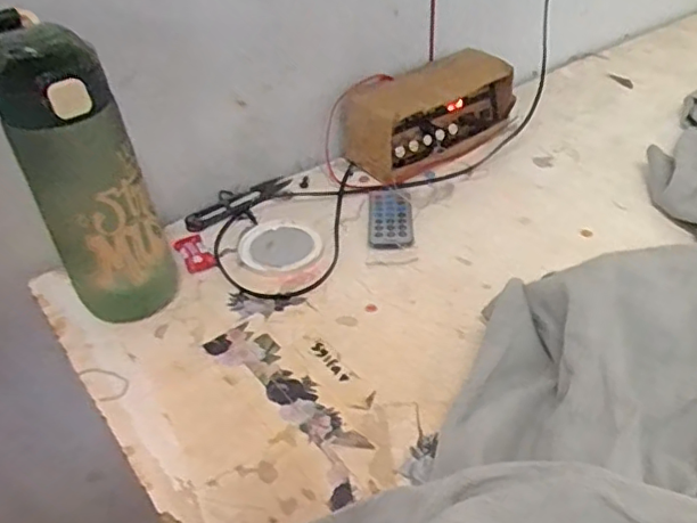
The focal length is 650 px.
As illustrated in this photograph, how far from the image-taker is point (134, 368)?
0.513m

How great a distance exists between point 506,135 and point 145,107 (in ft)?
1.218

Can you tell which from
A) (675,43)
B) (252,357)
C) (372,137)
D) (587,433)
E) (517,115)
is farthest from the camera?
(675,43)

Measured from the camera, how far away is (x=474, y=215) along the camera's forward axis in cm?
61.0

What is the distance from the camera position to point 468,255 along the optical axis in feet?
1.874

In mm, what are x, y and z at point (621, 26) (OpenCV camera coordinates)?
(397, -341, 917)

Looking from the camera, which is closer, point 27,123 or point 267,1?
point 27,123

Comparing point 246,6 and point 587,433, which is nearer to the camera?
point 587,433

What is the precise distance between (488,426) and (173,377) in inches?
9.27

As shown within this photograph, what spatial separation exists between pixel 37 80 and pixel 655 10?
33.89 inches

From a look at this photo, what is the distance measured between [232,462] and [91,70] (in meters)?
0.264

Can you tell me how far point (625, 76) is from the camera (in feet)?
2.641

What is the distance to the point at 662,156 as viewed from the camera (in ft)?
2.055

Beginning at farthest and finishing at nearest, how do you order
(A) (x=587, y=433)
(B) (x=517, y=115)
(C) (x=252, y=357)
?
1. (B) (x=517, y=115)
2. (C) (x=252, y=357)
3. (A) (x=587, y=433)

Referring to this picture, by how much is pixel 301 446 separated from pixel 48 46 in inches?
11.33

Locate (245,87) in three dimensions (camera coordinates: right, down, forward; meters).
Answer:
(-0.091, -0.159, 0.618)

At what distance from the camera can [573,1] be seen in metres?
0.866

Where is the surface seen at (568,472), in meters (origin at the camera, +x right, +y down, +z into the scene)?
(0.112, 0.106, 0.315)

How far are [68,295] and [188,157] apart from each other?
154 millimetres

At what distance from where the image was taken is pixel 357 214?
2.070ft

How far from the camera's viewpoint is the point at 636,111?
0.741 metres

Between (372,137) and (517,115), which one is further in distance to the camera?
(517,115)

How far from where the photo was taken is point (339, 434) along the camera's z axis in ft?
1.459
